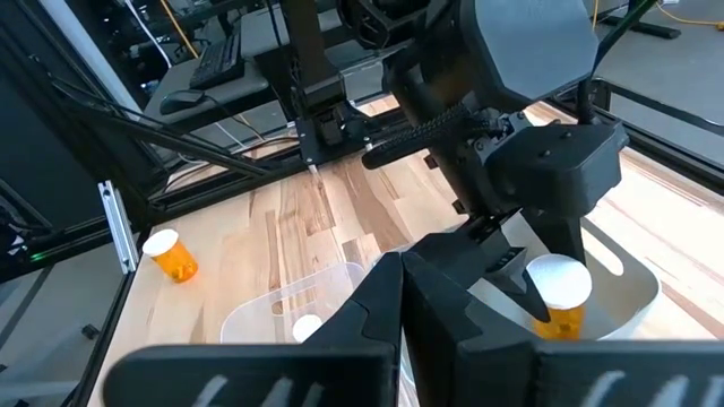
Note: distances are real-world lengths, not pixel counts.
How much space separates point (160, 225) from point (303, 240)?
1.020 feet

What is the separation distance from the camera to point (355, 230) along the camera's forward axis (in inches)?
19.77

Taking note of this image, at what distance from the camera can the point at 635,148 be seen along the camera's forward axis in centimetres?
48.2

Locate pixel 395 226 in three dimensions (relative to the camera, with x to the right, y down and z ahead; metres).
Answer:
(0.033, 0.029, 0.488)

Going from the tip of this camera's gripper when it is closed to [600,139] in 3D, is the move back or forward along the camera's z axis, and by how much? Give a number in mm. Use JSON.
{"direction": "forward", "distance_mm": 89}

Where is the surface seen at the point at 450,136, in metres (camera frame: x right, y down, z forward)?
(0.050, -0.042, 0.225)

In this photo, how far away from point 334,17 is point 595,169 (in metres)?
0.933

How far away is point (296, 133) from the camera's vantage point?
0.777 metres

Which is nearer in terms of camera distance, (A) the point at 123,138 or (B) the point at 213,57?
(A) the point at 123,138

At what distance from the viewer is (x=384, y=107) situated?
775 millimetres

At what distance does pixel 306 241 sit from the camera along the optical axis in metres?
0.512

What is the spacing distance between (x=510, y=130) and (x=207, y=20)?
356.7 centimetres

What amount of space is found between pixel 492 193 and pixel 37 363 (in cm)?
228.2

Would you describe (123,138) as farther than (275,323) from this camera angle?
Yes

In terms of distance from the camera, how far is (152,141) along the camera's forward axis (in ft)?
1.869

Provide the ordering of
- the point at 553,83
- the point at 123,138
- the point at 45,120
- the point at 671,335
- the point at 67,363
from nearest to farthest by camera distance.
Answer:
1. the point at 553,83
2. the point at 671,335
3. the point at 45,120
4. the point at 123,138
5. the point at 67,363

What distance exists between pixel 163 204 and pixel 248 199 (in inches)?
6.60

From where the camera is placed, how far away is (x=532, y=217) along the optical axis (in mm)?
250

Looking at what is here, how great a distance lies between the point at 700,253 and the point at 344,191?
432 millimetres

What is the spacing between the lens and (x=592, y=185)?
0.619 feet

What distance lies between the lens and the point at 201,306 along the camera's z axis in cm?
46.3

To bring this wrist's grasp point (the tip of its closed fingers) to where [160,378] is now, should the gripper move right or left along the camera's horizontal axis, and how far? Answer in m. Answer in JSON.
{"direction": "left", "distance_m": 0.031}

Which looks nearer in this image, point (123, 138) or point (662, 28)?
point (123, 138)

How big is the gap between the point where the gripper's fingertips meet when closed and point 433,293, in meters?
0.032

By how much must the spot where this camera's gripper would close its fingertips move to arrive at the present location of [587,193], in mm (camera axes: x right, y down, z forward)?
(102, -24, 79)

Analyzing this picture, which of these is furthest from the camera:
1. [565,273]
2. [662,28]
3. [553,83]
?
[662,28]

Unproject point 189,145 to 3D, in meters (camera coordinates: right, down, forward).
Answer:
(-0.296, -0.098, 0.597)
